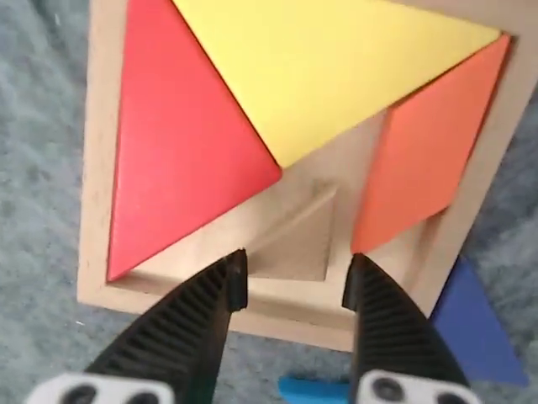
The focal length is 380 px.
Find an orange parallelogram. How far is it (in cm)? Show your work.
Position in the image: (421, 160)
Edges: (384, 125), (467, 158)
Apparent size = √((467 − 384)² + (158 − 125)²) = 89 px
True size ≈ 2.7 cm
Depth = focal length × true size ÷ apparent size = 380 × 2.7 ÷ 89 = 11.5 cm
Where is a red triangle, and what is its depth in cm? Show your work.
Position in the image: (176, 143)
Edges: (117, 138), (266, 149)
Apparent size = √((266 − 117)² + (149 − 138)²) = 149 px
True size ≈ 4.4 cm
Depth = focal length × true size ÷ apparent size = 380 × 4.4 ÷ 149 = 11.2 cm
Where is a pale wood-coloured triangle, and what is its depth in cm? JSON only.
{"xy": [298, 245], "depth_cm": 12.5}
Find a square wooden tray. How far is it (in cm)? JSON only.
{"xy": [98, 151], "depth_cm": 11.5}
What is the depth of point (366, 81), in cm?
10.6
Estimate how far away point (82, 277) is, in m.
0.131
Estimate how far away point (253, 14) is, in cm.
9.9
